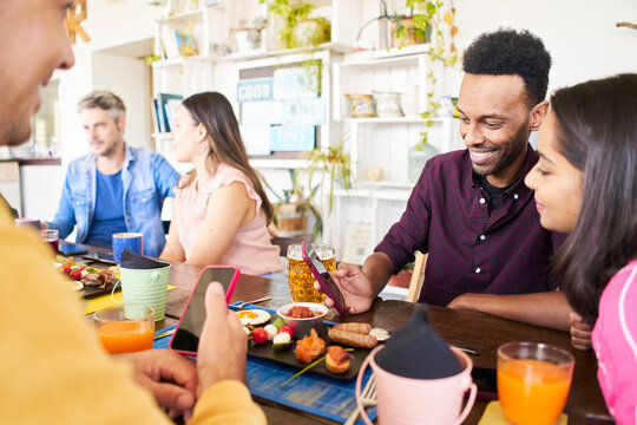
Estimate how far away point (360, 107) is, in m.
3.338
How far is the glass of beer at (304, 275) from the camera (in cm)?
146.2
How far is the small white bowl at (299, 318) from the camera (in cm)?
115.6
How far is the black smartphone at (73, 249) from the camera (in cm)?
237.7
